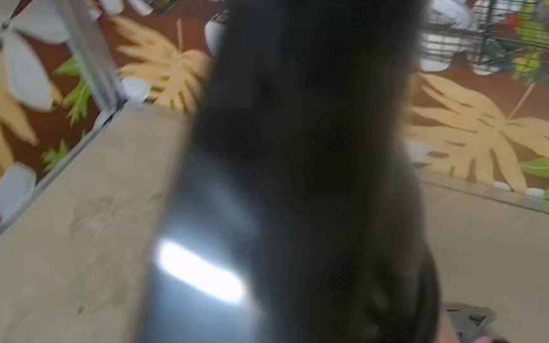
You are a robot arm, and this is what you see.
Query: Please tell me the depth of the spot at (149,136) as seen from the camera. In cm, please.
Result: 74.9cm
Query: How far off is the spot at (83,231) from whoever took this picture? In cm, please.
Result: 64.2cm
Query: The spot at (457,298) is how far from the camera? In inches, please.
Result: 19.9in
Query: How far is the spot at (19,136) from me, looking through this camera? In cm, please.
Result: 71.6cm
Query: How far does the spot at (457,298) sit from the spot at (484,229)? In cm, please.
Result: 10.6cm
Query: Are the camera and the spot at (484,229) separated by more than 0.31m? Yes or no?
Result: Yes
